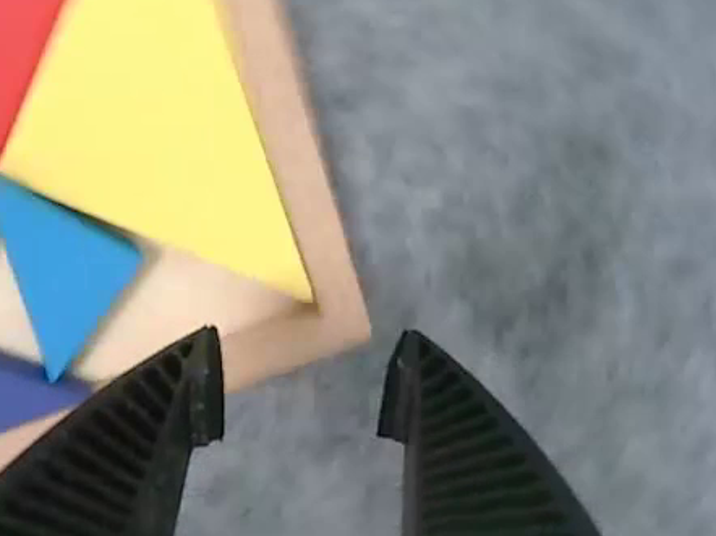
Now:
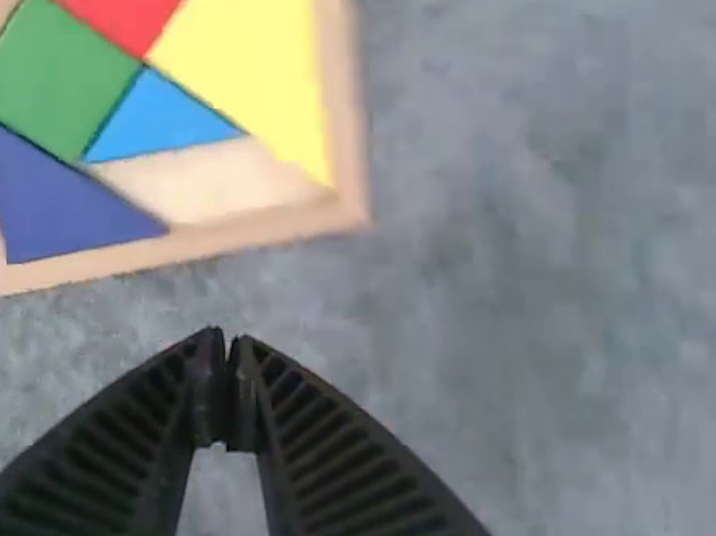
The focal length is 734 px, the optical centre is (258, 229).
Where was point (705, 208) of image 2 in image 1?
[702, 380]
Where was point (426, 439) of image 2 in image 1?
out of view
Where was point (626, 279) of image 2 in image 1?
[590, 462]
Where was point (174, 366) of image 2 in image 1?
on the gripper
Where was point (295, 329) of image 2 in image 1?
hidden
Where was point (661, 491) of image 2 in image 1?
out of view
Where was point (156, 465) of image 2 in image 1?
on the gripper
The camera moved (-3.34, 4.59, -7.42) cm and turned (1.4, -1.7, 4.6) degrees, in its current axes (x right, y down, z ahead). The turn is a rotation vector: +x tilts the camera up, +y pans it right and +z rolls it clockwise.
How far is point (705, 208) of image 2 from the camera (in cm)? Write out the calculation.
In image 1: (702, 380)
Lens distortion: small
Without the rotation = (702, 380) rotated by (-1.4, 1.7, -4.6) degrees = (746, 364)
Disparity in y = 364 − 208 = 156 px
Pixels from centre = 364 − 229 = 135 px
Depth = (focal length × move down − pixels from centre × move ahead) / disparity = (734 × 4.59 − 135 × (-7.42)) / 156 = (3369.06 − (-1001.7)) / 156 = 4370.76 / 156 = 28.0 cm
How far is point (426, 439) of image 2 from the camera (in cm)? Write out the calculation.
In image 1: out of view, so can't triangulate
Estimated depth ≈ 29.2 cm
